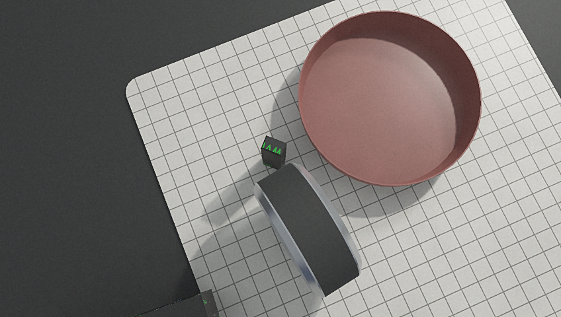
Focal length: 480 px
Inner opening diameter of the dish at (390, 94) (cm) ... 13.2
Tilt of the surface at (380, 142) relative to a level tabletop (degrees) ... 0
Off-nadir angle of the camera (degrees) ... 12
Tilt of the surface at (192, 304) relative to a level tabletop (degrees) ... 0
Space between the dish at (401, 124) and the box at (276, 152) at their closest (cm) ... 2.0
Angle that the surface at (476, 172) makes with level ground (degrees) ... 0
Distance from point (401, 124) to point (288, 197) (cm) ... 13.3
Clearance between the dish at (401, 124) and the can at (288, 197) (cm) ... 2.1
